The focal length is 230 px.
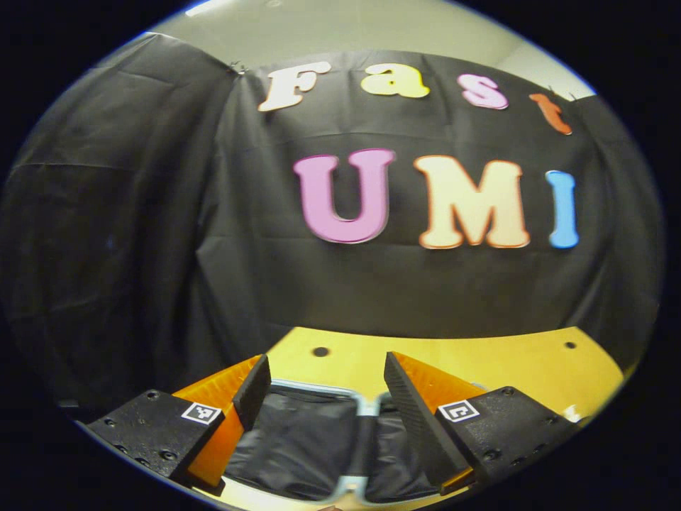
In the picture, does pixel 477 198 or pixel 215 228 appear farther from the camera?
pixel 215 228

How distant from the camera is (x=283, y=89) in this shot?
0.568m

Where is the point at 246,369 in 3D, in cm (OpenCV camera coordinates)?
(-5.2, 7.3, 10.6)

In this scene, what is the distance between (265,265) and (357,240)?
0.332 m

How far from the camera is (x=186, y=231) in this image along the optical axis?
0.612 meters

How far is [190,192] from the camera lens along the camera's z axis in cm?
60.5

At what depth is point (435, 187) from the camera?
1.816ft

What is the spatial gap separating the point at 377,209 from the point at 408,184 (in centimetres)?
11.8

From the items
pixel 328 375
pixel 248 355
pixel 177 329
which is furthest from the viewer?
pixel 248 355

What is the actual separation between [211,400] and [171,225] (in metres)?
0.702

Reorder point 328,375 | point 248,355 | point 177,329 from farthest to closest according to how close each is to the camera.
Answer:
1. point 248,355
2. point 177,329
3. point 328,375

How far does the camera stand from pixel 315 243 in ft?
2.229

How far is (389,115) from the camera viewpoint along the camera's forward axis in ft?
1.775

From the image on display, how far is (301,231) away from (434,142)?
0.505m

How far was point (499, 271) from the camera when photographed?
1.835 feet

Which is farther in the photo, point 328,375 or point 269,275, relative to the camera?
point 269,275

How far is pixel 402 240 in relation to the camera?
24.07 inches

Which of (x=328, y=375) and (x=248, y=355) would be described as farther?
(x=248, y=355)

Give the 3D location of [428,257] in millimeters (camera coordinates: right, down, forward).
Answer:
(246, 5, 604)

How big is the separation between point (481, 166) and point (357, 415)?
29.19 inches

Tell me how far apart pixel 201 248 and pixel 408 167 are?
0.726 metres

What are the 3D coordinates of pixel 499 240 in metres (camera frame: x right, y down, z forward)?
(0.464, -0.052, 0.542)

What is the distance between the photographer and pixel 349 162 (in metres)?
0.596
